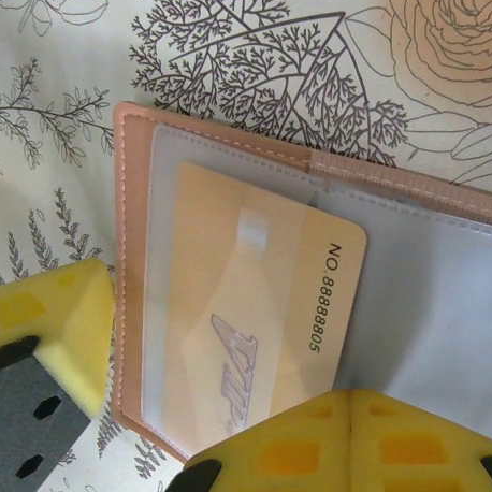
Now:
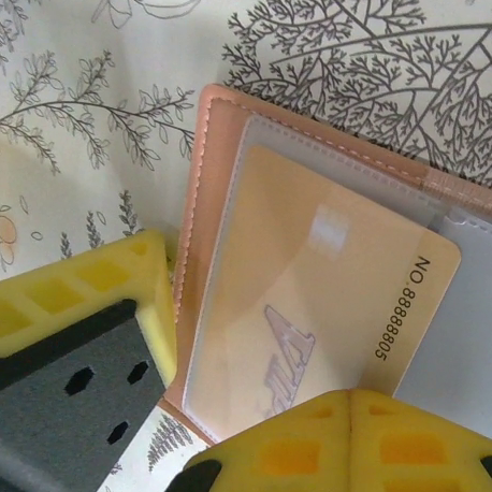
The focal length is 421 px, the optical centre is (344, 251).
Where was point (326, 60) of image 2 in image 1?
[213, 55]
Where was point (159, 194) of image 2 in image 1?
[88, 189]
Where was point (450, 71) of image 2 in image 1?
[314, 57]
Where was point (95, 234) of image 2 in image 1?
[36, 231]
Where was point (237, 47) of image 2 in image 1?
[141, 48]
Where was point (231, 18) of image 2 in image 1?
[134, 21]
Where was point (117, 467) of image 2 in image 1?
[71, 457]
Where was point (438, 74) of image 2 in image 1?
[305, 60]
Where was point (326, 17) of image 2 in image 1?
[210, 15]
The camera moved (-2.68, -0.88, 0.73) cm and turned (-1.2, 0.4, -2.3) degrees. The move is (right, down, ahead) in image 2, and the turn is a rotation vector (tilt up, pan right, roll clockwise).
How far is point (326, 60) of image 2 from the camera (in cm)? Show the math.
Same point in image 1: (213, 55)
Lens distortion: small
Corrected for the turn = (213, 55) rotated by (1.2, -0.4, 2.3) degrees = (217, 38)
Disparity in x = 217 - 326 = -109 px
Pixels from centre = 217 - 344 = -127 px
Depth = (focal length * move right - pixels from centre * move ahead) / disparity = (421 * (-2.68) - (-127) * 0.73) / (-109) = (-1128.28 - (-92.71)) / (-109) = -1035.57 / (-109) = 9.5 cm
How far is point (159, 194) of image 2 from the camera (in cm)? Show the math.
Same point in image 1: (88, 189)
Lens distortion: small
Corrected for the turn = (88, 189) rotated by (1.2, -0.4, 2.3) degrees = (86, 169)
Disparity in x = 86 - 159 = -73 px
Pixels from centre = 86 - 344 = -258 px
Depth = (focal length * move right - pixels from centre * move ahead) / disparity = (421 * (-2.68) - (-258) * 0.73) / (-73) = (-1128.28 - (-188.34)) / (-73) = -939.94 / (-73) = 12.9 cm
